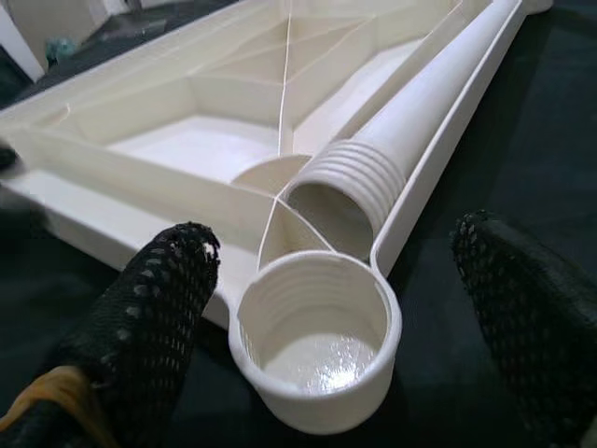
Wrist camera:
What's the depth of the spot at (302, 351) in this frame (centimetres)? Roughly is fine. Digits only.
16
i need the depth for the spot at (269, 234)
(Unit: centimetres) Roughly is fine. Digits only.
17
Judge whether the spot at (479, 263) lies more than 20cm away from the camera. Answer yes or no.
no
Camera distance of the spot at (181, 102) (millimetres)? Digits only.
361
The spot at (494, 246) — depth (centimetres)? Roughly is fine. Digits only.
8
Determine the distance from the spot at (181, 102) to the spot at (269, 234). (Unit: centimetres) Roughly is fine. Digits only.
25
